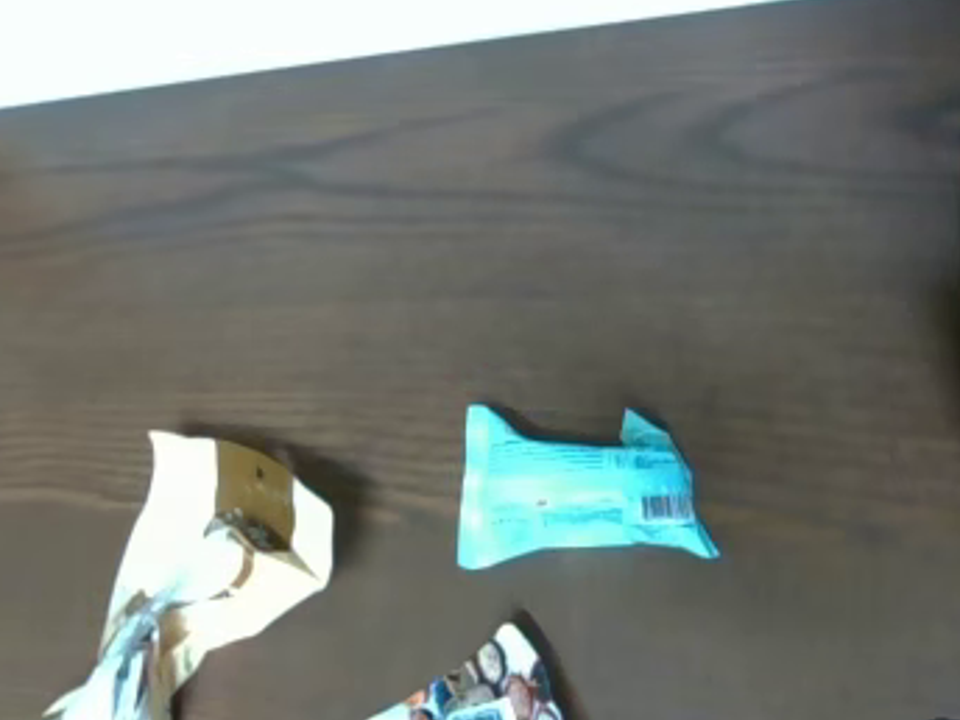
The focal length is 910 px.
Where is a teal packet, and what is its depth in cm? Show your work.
Position in the image: (556, 495)
Endpoints: (464, 486), (690, 486)
Apparent span = 690 − 464 = 226 px
Actual span ≈ 11.0 cm
Distance = focal length × actual span ÷ apparent span = 910 × 11.0 ÷ 226 = 44.3 cm
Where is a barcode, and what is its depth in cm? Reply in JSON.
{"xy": [668, 506], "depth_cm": 42.7}
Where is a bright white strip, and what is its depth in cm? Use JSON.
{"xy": [23, 32], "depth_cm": 69.5}
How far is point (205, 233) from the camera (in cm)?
63.8
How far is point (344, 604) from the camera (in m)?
0.497
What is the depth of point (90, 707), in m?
0.457
